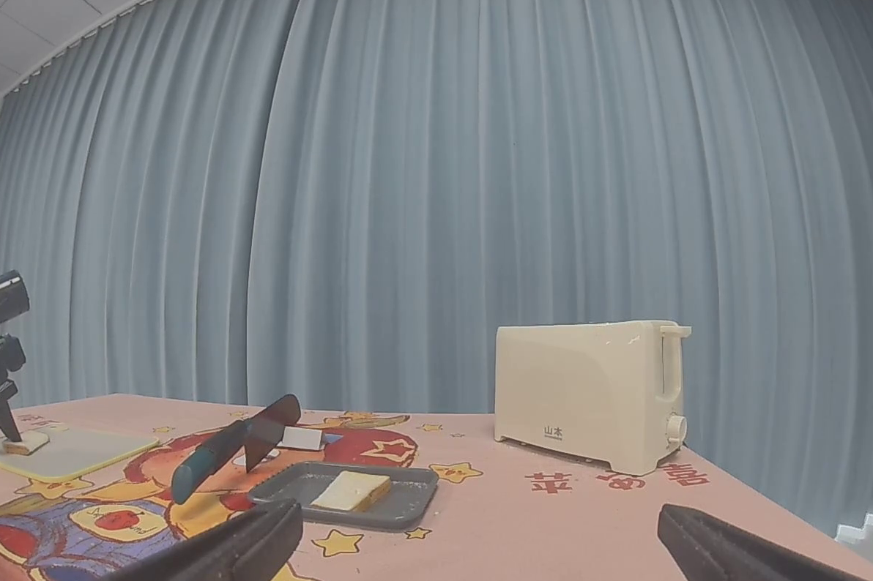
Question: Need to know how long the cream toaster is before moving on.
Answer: Maybe 23.4 centimeters.

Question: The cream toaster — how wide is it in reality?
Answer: Something like 14.8 centimeters.

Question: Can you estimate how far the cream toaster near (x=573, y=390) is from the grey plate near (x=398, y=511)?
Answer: My estimate is 22.6 centimeters.

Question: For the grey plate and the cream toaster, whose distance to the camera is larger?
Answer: Looks like the cream toaster.

